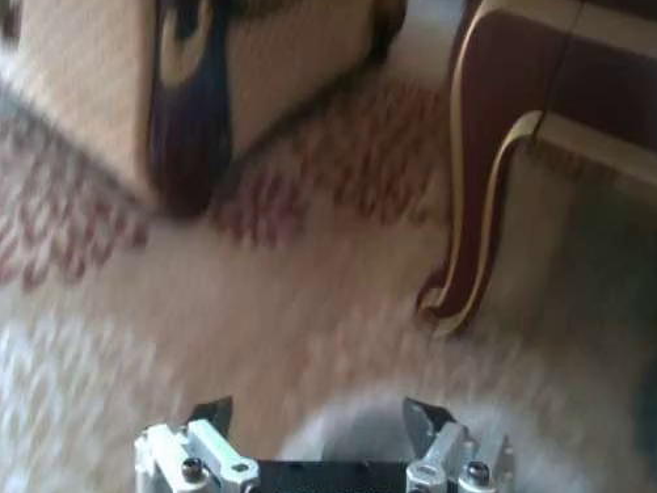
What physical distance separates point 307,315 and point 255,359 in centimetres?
11.8

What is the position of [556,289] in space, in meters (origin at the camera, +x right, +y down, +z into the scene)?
(0.442, 0.063, 0.863)

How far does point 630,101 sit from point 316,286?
1.617 ft

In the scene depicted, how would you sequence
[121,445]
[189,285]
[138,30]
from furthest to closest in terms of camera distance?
[189,285], [138,30], [121,445]

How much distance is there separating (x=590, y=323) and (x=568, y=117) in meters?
0.41

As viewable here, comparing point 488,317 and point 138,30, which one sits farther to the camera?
point 488,317

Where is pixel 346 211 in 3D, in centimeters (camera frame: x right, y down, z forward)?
(3.6, -5.7, 93.9)

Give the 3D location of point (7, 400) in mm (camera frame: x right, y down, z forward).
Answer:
(-465, 167, 574)

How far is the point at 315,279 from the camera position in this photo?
0.81 meters

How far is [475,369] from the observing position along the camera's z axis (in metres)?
0.72

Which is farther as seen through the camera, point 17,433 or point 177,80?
point 177,80

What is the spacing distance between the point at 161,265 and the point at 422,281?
0.49m

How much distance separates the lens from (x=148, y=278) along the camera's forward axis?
2.465ft

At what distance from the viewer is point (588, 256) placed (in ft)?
3.04

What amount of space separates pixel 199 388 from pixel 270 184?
1.410 feet

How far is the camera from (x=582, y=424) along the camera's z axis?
681 mm

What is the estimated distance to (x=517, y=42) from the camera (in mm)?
532

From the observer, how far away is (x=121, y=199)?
871mm

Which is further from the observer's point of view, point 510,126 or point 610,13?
point 510,126

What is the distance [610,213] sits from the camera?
1031 millimetres

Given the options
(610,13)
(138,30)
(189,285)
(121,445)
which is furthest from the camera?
(189,285)

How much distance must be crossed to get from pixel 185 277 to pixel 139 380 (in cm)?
18.2

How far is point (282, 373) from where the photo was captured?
2.195 feet
